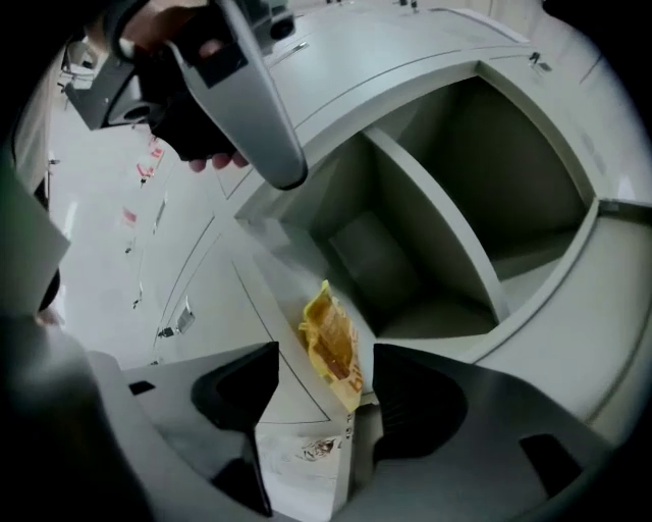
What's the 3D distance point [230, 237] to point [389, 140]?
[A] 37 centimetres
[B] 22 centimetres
B
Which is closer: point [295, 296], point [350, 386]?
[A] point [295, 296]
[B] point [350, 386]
B
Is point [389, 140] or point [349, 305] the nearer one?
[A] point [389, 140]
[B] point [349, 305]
A
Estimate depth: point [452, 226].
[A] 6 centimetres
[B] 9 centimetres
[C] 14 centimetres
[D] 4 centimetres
C
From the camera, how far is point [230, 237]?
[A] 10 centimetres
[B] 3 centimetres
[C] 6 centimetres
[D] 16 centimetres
D
